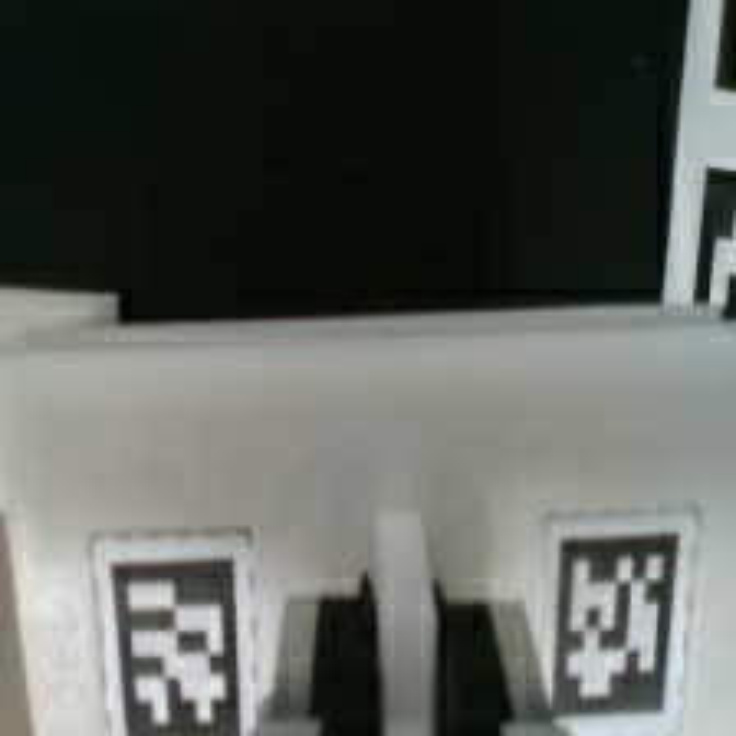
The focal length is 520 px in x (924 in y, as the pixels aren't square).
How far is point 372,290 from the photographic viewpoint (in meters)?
0.149

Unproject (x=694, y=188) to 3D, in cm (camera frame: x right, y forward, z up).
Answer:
(10.1, 16.3, 3.1)

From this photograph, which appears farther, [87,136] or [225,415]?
[87,136]

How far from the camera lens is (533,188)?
0.154 m

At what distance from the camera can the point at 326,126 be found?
0.142 metres

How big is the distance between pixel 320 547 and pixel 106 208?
8.7 cm

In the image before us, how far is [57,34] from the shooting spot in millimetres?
129

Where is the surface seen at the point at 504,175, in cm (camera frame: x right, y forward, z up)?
(3.8, 15.2, 3.1)

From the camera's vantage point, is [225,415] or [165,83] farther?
[165,83]

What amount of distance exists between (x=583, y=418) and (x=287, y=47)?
0.307ft

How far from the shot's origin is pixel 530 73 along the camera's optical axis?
0.492ft

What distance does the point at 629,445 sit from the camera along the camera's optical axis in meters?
0.086

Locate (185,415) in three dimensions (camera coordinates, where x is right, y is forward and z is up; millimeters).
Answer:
(-30, 82, -5)

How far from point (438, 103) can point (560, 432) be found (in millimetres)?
78

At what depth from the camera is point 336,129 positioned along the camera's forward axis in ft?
0.467

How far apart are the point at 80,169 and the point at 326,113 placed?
0.063 meters

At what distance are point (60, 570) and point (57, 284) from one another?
0.217 feet

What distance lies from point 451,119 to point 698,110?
3.11 inches

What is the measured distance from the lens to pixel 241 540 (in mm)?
86

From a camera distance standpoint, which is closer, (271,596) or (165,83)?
(271,596)

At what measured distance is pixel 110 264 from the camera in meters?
0.137
